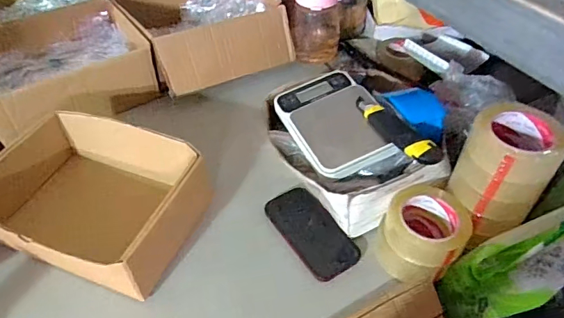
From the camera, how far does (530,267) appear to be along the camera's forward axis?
2.195 feet

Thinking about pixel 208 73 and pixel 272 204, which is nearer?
pixel 272 204

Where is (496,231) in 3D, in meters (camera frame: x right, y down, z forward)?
(0.298, 0.101, 0.624)

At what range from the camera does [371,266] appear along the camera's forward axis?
0.684 m

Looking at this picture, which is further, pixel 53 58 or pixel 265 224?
pixel 53 58

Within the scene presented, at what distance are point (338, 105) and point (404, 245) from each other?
25.2 centimetres

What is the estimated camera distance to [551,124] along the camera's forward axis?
0.587 metres

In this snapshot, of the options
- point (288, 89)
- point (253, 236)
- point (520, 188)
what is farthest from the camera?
point (288, 89)

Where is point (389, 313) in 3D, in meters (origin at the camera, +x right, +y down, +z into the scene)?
(0.149, 0.213, 0.616)

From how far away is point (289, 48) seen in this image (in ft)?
3.244

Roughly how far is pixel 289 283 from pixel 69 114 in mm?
470

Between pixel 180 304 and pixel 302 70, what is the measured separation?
594 millimetres

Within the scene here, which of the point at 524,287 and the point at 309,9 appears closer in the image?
the point at 524,287

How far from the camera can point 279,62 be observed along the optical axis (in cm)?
98.6

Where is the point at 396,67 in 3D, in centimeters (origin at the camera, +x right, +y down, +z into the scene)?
(26.4, -21.0, 102.3)

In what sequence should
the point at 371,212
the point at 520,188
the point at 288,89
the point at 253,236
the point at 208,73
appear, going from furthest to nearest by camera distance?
the point at 208,73 → the point at 288,89 → the point at 253,236 → the point at 371,212 → the point at 520,188

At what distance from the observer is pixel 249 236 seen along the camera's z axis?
713mm

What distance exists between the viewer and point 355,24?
1.115m

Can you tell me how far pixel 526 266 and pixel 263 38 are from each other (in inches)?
25.64

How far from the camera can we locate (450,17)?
648 millimetres

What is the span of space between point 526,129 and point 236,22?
0.590 m

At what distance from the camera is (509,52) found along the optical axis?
0.592 meters

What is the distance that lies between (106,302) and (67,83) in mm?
407
